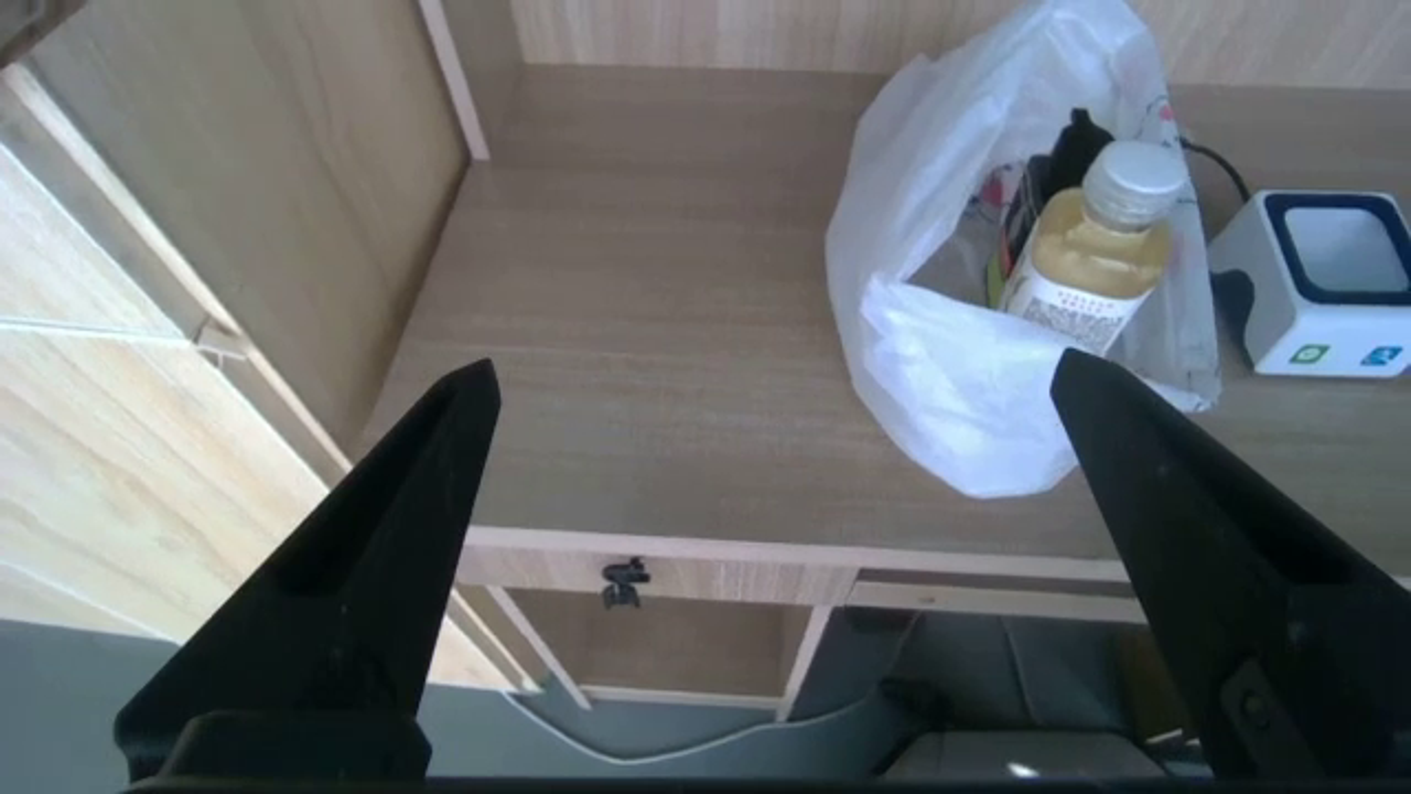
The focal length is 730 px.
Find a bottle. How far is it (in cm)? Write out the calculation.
Pixel: (1094, 256)
Opposite edges: (1044, 209), (1162, 268)
Size in the image = sqrt((1162 - 1044)^2 + (268 - 209)^2) = 132 px
Physical size ≈ 6.1 cm
Depth = focal length * physical size / size in the image = 730 * 6.1 / 132 = 33.7 cm
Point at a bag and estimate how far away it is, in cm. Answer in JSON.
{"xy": [953, 362], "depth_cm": 34.5}
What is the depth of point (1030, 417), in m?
0.359
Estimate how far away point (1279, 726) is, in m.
0.079
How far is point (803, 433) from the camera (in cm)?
45.0
